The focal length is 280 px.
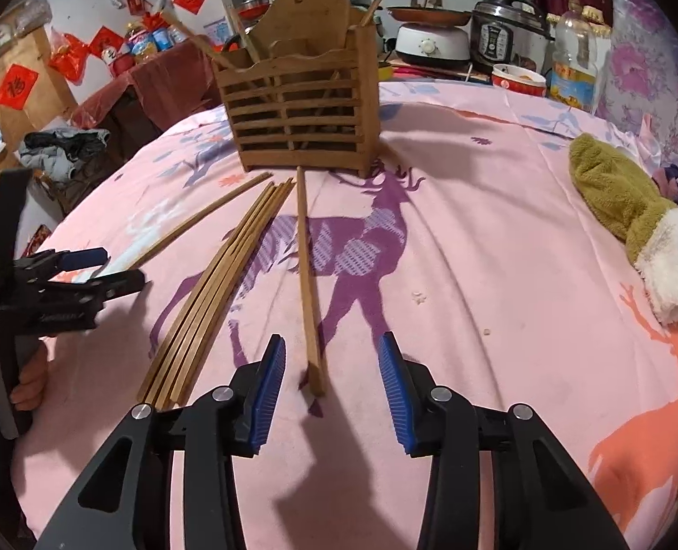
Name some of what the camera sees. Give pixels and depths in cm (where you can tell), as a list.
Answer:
- slatted wooden utensil holder (303,111): 21.5 cm
- pink deer-print cloth (492,252): 16.2 cm
- bottle (573,65)

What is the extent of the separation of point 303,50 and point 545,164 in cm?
28.0

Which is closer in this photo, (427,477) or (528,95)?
(427,477)

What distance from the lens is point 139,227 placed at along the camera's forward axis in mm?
243

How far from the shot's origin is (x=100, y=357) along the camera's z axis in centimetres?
14.6

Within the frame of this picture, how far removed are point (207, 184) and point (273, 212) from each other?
120 mm

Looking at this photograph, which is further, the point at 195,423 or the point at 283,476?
the point at 283,476

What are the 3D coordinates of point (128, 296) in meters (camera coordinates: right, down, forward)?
(-0.172, 0.018, 0.181)

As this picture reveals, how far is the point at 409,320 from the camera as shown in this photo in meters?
0.142

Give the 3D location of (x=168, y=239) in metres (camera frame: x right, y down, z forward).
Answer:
(-0.154, -0.032, 0.219)

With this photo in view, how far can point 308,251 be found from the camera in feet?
0.606

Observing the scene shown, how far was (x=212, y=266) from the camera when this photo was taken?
0.604 ft

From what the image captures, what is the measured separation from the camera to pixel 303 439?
0.364 ft

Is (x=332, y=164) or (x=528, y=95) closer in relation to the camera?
(x=332, y=164)

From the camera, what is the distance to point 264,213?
0.711ft

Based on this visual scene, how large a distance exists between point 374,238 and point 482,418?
136 millimetres

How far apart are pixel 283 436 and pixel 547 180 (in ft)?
0.989

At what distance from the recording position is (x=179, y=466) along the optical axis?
102 millimetres
